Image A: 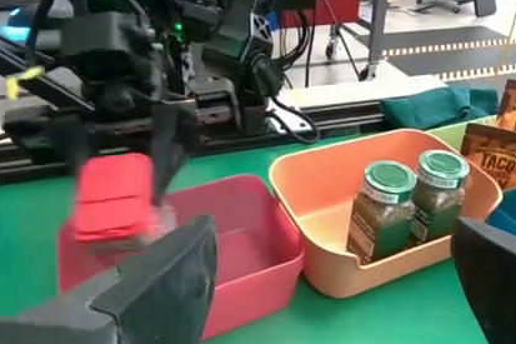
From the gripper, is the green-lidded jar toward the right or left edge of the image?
Right.
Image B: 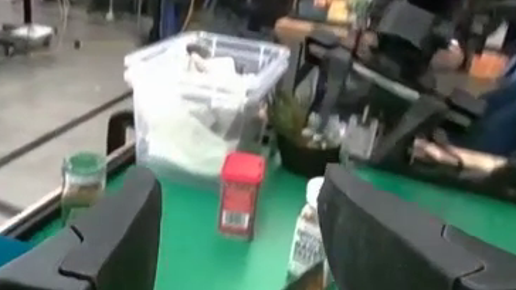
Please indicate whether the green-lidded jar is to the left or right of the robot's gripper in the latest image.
Left.
